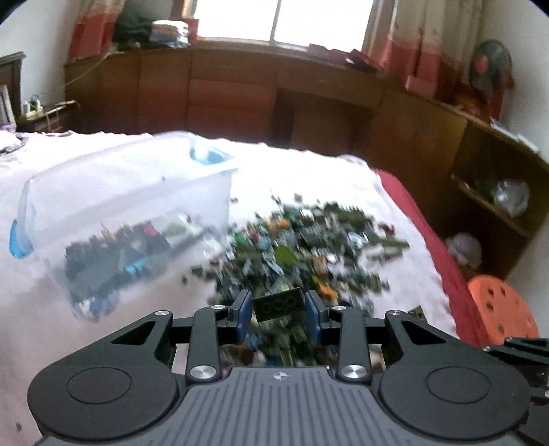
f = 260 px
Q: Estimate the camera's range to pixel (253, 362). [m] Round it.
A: 0.2
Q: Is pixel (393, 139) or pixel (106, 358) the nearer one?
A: pixel (106, 358)
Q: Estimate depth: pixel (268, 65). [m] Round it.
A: 1.2
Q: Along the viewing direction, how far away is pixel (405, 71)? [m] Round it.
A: 1.4
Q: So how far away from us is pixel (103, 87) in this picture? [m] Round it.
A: 1.2
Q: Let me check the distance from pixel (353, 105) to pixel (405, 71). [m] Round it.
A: 0.6
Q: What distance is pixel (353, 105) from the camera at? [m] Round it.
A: 1.3
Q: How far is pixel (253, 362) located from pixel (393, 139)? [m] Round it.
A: 1.5
